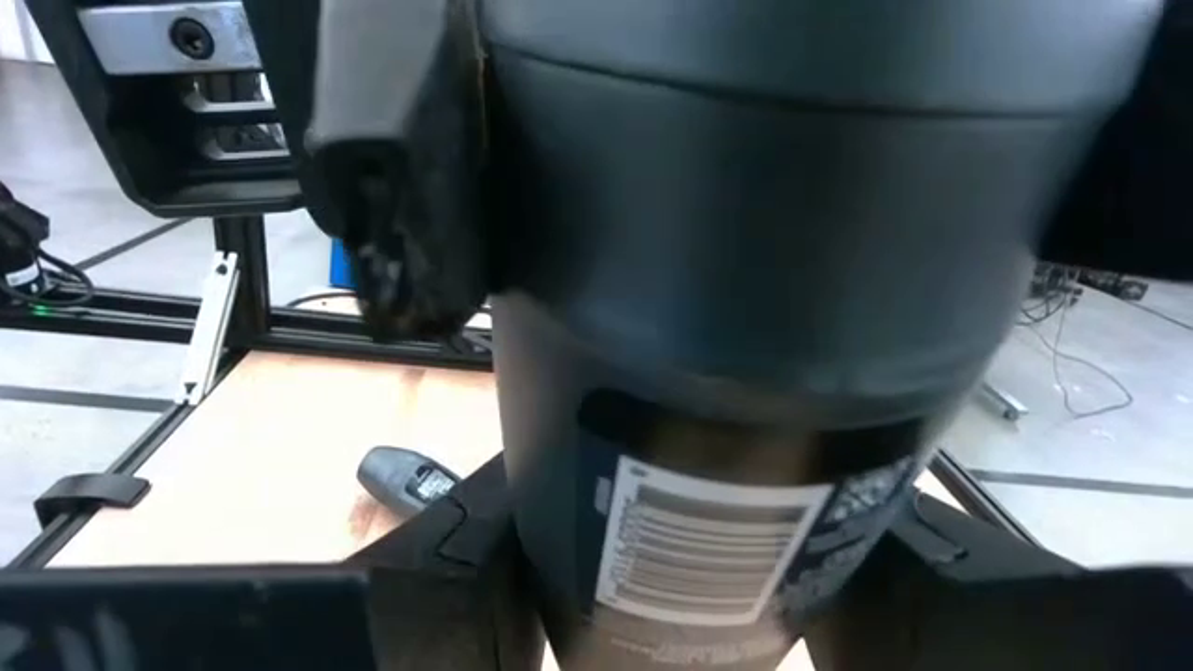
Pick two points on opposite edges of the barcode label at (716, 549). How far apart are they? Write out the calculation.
Physical size ≈ 1.9 cm
Opposite edges: (605, 534), (790, 559)
Size in the image = √((790 − 605)² + (559 − 534)²) = 187 px
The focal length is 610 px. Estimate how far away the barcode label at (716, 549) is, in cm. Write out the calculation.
Distance from the camera = focal length × physical size / size in the image = 610 × 1.9 / 187 = 6.2 cm
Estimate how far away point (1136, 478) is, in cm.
246.9
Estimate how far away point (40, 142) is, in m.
3.84
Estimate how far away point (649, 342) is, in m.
0.05
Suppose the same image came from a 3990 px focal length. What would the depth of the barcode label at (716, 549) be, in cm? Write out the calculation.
Distance from the camera = focal length × physical size / size in the image = 3990 × 1.9 / 187 = 40.5 cm
